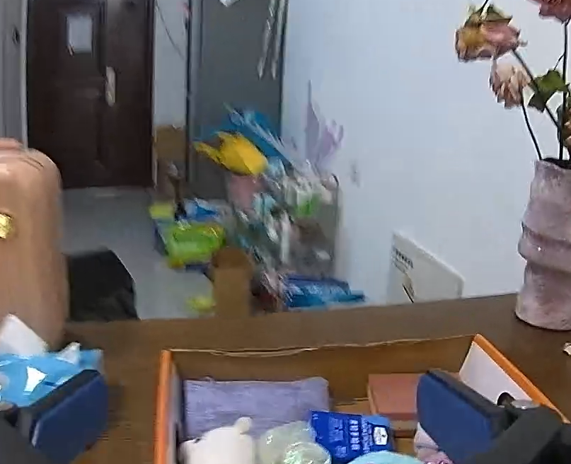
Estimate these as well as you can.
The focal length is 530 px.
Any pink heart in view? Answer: no
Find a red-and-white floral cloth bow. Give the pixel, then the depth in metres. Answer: I can't spot any red-and-white floral cloth bow.
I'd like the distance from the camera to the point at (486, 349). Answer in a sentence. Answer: The point at (486, 349) sits 0.51 m from the camera.
